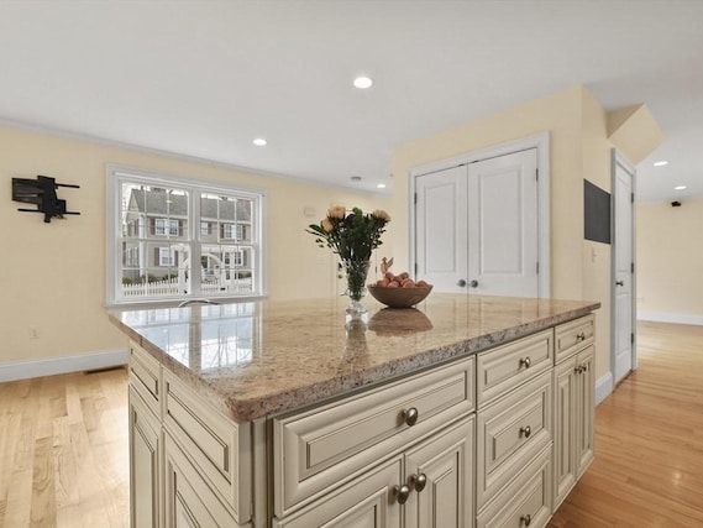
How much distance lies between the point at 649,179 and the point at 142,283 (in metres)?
7.31

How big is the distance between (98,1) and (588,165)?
334cm

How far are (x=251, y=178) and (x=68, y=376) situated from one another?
122 inches

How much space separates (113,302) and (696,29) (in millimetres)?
5278

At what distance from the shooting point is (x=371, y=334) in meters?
1.00

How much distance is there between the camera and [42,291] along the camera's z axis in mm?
3612

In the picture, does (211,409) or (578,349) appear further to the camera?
(578,349)

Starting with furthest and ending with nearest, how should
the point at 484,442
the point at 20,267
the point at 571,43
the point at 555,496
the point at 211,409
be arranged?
the point at 20,267, the point at 571,43, the point at 555,496, the point at 484,442, the point at 211,409

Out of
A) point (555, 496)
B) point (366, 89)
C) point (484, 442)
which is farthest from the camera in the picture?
point (366, 89)

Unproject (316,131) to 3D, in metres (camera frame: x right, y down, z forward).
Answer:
(-0.35, -1.35, 3.67)

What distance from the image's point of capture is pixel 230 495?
59cm

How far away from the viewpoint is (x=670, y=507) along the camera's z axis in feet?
5.41

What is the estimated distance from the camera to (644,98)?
9.22ft

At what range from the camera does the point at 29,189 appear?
11.5 feet

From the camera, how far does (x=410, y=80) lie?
266cm

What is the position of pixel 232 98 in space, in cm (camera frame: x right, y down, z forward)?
(-96, -135, 293)

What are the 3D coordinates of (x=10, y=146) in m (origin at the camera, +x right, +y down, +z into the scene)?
(-3.25, -1.12, 3.46)

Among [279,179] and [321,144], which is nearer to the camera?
[321,144]

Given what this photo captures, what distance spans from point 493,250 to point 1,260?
4.58 m

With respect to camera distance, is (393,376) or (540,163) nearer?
(393,376)

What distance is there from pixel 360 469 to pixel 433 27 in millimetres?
2273

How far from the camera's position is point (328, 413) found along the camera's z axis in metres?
0.64

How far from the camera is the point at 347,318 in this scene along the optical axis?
4.29 feet
